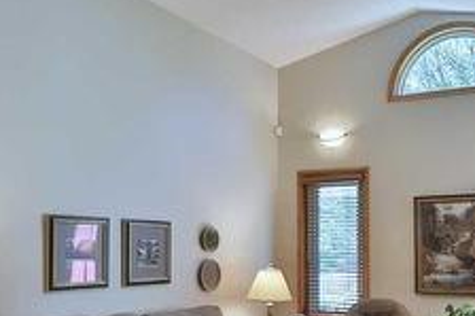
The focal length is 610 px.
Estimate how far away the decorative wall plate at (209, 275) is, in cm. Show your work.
Endpoints: (209, 257), (209, 292)
Physical size ≈ 30.6 cm
Size in the image = 292 - 257 = 35 px
Distance from the camera = focal length * physical size / size in the image = 610 * 30.6 / 35 = 533.3 cm
